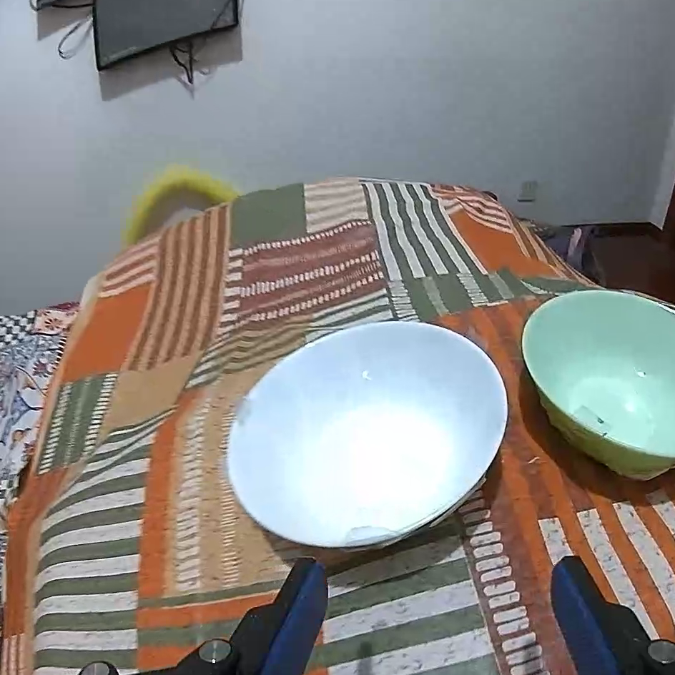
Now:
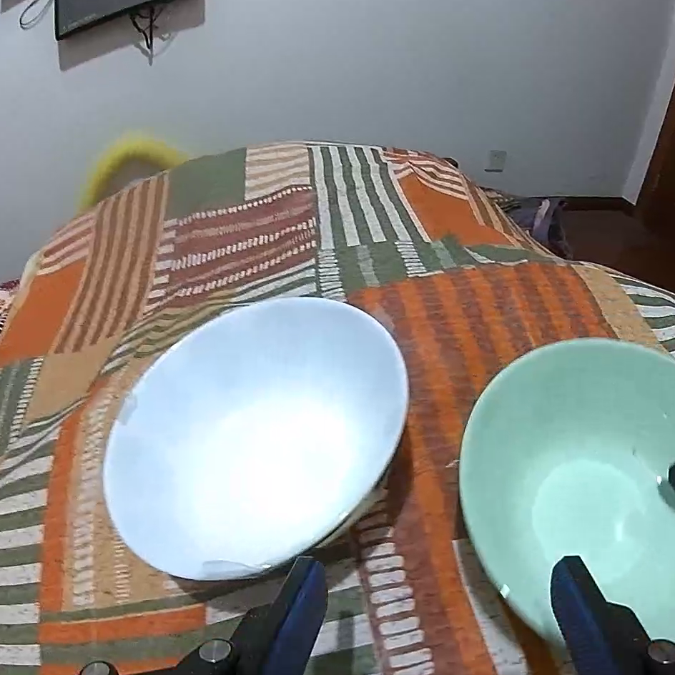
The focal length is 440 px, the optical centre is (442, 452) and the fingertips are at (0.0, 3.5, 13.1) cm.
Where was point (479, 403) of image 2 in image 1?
[559, 407]
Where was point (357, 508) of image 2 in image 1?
[464, 495]
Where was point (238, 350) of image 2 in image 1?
[343, 365]
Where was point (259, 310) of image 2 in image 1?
[359, 332]
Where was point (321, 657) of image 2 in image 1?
[434, 617]
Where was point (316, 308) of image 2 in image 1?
[414, 330]
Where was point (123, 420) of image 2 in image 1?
[240, 422]
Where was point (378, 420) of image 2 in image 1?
[477, 423]
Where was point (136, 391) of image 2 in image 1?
[250, 398]
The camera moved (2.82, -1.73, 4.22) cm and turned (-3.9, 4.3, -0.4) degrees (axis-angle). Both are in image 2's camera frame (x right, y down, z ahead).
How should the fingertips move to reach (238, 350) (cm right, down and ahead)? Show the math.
Match in image 1: (343, 365)
Lens distortion: too large to triangulate
Depth: about 20.6 cm
Right of the camera: about -10.5 cm
Down from the camera: about -5.3 cm
From the fingertips = (right, down, depth) - fingertips = (-10.5, -5.3, 20.6) - (0.0, 3.5, 13.1) = (-10.5, -8.8, 7.5) cm
Between the fingers? no
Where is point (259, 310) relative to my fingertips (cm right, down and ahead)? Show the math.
Match in image 1: (359, 332)
Lens distortion: too large to triangulate
Depth: about 20.4 cm
Right of the camera: about -9.4 cm
Down from the camera: about -7.3 cm
From the fingertips = (right, down, depth) - fingertips = (-9.4, -7.3, 20.4) - (0.0, 3.5, 13.1) = (-9.4, -10.8, 7.3) cm
Between the fingers? no
